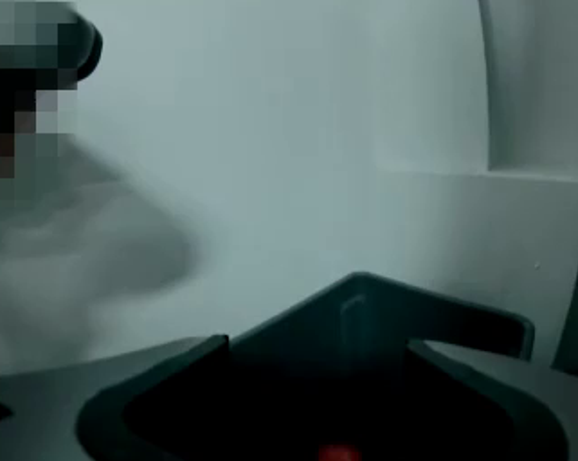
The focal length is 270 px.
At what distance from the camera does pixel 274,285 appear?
304 millimeters
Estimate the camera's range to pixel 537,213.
198 millimeters
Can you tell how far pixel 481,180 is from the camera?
238 millimeters
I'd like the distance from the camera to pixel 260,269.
292 millimeters
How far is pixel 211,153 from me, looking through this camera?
247 millimeters
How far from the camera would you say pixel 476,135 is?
243 millimeters
